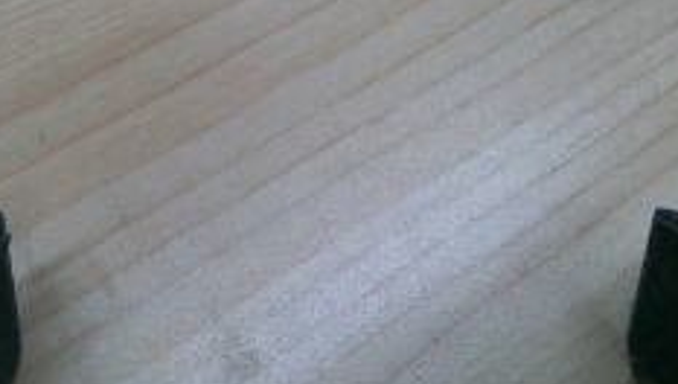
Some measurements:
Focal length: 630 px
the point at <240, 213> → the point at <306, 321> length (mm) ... 21
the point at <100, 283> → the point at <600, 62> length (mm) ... 101
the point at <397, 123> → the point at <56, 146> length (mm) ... 62
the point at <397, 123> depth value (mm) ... 117
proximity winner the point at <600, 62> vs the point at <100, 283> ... point at <100, 283>
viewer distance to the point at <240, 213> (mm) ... 106
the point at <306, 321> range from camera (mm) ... 99
